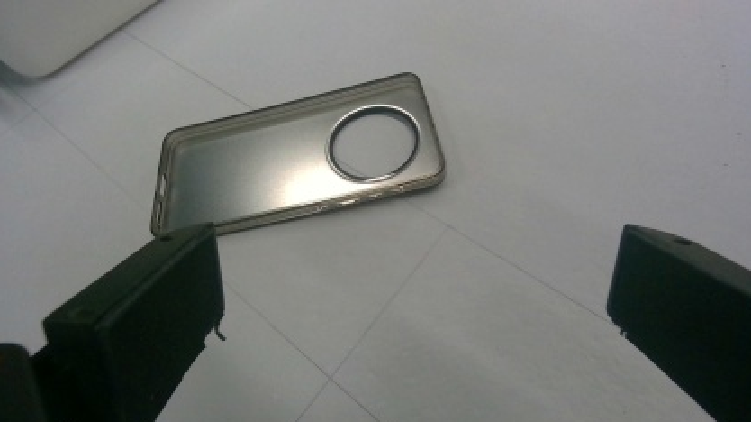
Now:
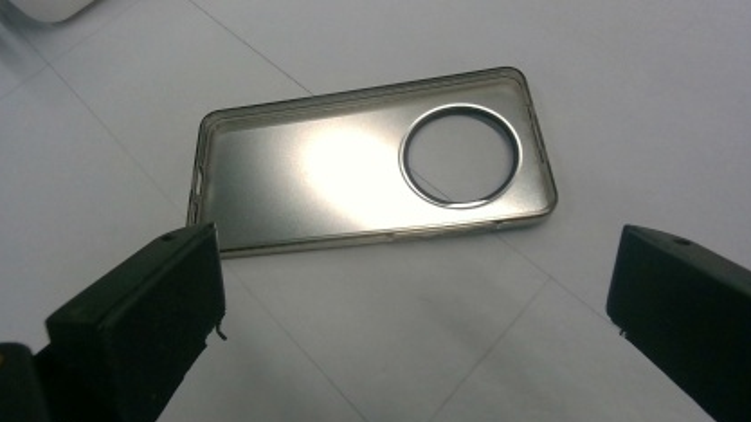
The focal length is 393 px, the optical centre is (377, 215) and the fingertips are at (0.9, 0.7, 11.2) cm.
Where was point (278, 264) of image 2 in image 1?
[229, 241]
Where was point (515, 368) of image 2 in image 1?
[423, 298]
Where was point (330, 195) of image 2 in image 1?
[270, 183]
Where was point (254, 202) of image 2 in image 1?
[209, 196]
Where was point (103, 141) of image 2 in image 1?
[82, 164]
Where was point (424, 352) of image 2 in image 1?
[348, 294]
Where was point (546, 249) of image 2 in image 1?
[444, 205]
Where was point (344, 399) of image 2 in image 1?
[285, 339]
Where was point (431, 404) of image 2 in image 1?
[355, 334]
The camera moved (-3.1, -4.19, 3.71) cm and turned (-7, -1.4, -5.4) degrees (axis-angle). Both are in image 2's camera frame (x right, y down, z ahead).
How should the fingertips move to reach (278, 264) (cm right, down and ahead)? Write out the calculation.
Match in image 1: (229, 241)
Lens distortion: small
With the camera's turn undone = (229, 241) rotated by (7, 1.4, 5.4) degrees = (240, 179)
Shift in y = 179 − 264 = -85 px
Pixels from centre = 179 − 215 = -36 px
Depth = (focal length × move down − pixels from centre × move ahead) / shift = (393 × (-4.19) − (-36) × 3.71) / (-85) = (-1646.67 − (-133.56)) / (-85) = -1513.11 / (-85) = 17.8 cm
Right of the camera = (x − centre x) × depth / focal length = (278 − 377) × 17.8 / 393 = -4.5 cm
Down from the camera = (y − centre y) × depth / focal length = (264 − 215) × 17.8 / 393 = 2.2 cm
Offset = (right, down, depth) − fingertips = (-4.5, 2.2, 17.8) − (0.9, 0.7, 11.2) = (-5.4, 1.5, 6.6) cm
Would closing now pinch that exact spot? no
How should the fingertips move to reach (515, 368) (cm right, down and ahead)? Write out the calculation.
Match in image 1: (423, 298)
Lens distortion: small
With the camera's turn undone = (423, 298) rotated by (7, 1.4, 5.4) degrees = (426, 253)
Shift in y = 253 − 368 = -115 px
Pixels from centre = 253 − 215 = 38 px
Depth = (focal length × move down − pixels from centre × move ahead) / shift = (393 × (-4.19) − 38 × 3.71) / (-115) = (-1646.67 − 140.98) / (-115) = -1787.65 / (-115) = 15.5 cm
Right of the camera = (x − centre x) × depth / focal length = (515 − 377) × 15.5 / 393 = 5.4 cm
Down from the camera = (y − centre y) × depth / focal length = (368 − 215) × 15.5 / 393 = 6.0 cm
Offset = (right, down, depth) − fingertips = (5.4, 6.0, 15.5) − (0.9, 0.7, 11.2) = (4.5, 5.3, 4.3) cm
Would closing now pinch that exact spot? no
